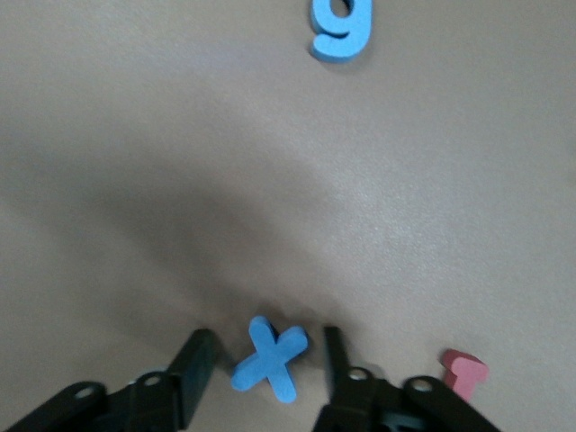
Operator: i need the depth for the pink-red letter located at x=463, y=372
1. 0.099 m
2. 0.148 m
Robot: 2
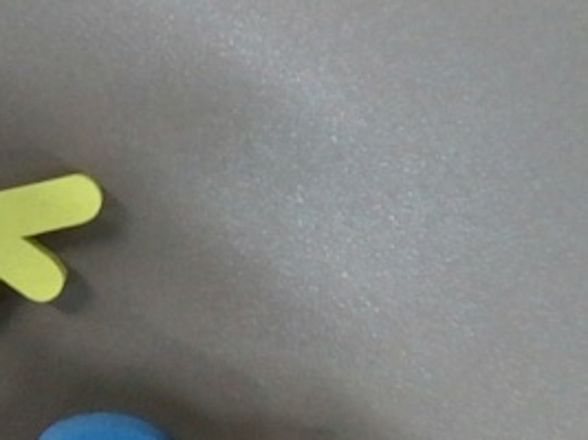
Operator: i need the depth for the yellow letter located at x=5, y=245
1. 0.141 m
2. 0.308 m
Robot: 1
